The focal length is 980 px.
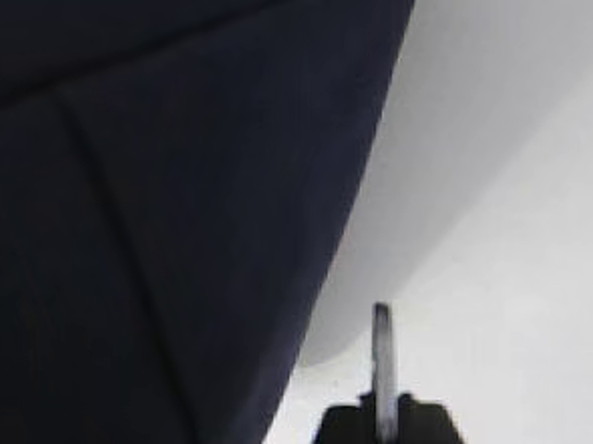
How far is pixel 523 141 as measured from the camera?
208 mm

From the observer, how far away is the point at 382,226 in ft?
0.76

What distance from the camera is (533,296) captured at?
0.22 metres

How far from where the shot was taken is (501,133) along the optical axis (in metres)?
0.21

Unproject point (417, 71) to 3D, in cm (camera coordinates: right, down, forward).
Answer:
(2.6, -3.3, 21.4)

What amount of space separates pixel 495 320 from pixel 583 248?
0.095 ft

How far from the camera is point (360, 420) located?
0.358ft

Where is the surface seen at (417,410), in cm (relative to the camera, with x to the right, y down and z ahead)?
(1.4, 2.2, 11.2)

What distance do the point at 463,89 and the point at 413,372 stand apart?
74 millimetres

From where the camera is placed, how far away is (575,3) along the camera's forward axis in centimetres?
19.3

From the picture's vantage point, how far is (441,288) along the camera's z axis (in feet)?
0.76

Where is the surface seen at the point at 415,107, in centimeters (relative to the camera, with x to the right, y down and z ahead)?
(2.6, -2.5, 21.7)

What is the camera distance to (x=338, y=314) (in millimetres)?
247

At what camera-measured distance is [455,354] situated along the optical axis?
23.5 centimetres
